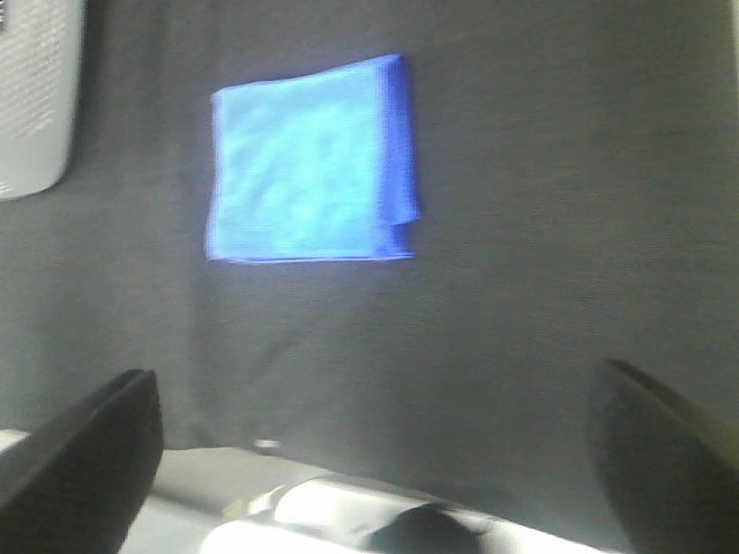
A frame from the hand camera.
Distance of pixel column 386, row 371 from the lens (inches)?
17.5 in
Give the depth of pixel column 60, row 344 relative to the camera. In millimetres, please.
609 mm
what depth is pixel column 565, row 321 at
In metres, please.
0.389 m
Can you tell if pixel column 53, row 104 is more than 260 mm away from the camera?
yes
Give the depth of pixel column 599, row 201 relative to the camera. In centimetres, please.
38.6 cm
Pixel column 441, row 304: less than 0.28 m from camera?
no
